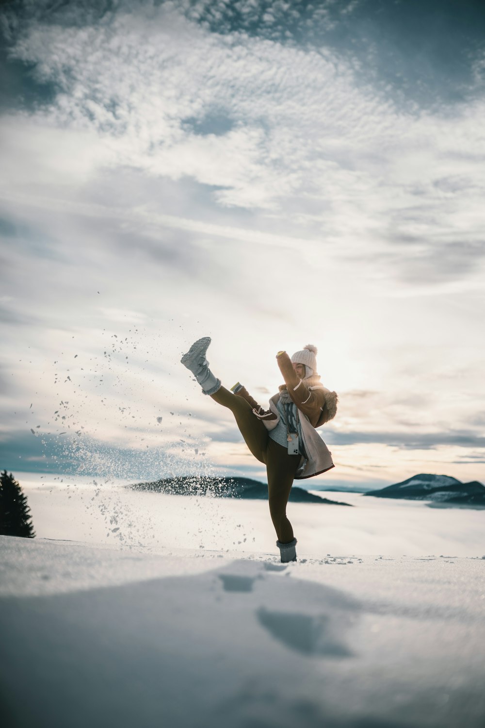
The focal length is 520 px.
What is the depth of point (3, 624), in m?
1.781
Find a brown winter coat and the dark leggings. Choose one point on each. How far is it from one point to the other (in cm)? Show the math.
Brown winter coat: at (310, 416), depth ≈ 393.7 cm
Dark leggings: at (267, 456), depth ≈ 393.9 cm
Offset across the image ≈ 44.5 cm
Depth offset = 393.9 - 393.7 = 0.2 cm
Straight-line distance = √(offset across the image² + depth offset²) = √(44.5² + 0.2²) = 44.5 cm
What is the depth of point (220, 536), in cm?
493.2
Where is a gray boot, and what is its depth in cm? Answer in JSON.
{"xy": [202, 365], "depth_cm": 383.6}
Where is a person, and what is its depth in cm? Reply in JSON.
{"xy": [278, 426], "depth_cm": 397.5}
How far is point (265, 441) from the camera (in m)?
3.973
